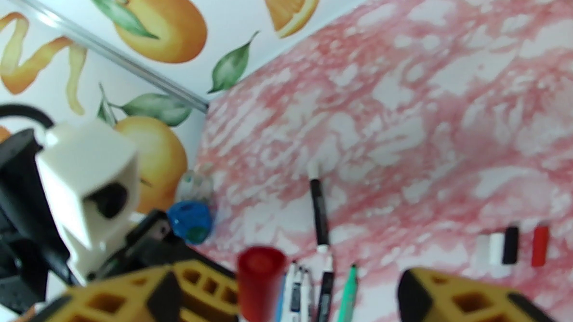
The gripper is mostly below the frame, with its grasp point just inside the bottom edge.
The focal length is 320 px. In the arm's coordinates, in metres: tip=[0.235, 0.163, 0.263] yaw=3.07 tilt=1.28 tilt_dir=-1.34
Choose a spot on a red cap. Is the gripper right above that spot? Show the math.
Red cap: pixel (262, 266)
Spot straight below the gripper: (482, 300)
Error right in the image ≈ -0.011 m
Error up in the image ≈ 0.010 m
Image right, in the arm's axes = (cos(yaw), sin(yaw)) = (cos(3.07), sin(3.07)) = (-0.997, 0.072)
Image up, in the arm's axes = (-sin(yaw), cos(yaw)) = (-0.072, -0.997)
Move = error right × image right + error up × image up = -0.011 × (-0.997, 0.072) + 0.010 × (-0.072, -0.997) = (0.010, -0.011) m
Goal = tip + move = (0.235, 0.163) + (0.010, -0.011) = (0.245, 0.152) m
Length of the move = √(0.010² + (-0.011)²) = 0.015 m
Lined up (within 0.02 m)? 0.015 < 0.02, so yes
